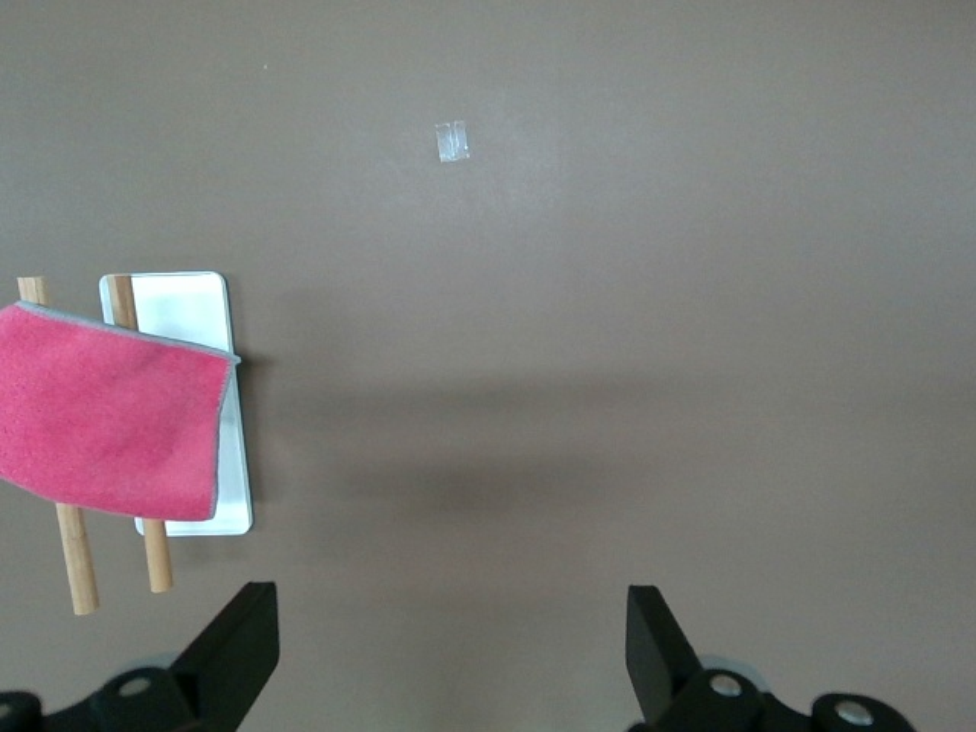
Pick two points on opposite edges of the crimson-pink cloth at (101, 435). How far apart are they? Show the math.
Actual size ~ 12.3 cm
Endpoints: (88, 506), (122, 329)
Size in the image = sqrt((122 - 88)**2 + (506 - 329)**2) = 180 px
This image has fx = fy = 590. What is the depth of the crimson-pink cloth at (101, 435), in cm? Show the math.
Depth = focal length * actual size / size in the image = 590 * 12.3 / 180 = 40.3 cm
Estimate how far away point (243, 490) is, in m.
0.536
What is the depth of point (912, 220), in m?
0.500
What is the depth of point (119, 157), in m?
0.494
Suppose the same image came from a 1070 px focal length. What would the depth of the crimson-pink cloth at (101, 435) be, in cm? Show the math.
Depth = focal length * actual size / size in the image = 1070 * 12.3 / 180 = 73.1 cm
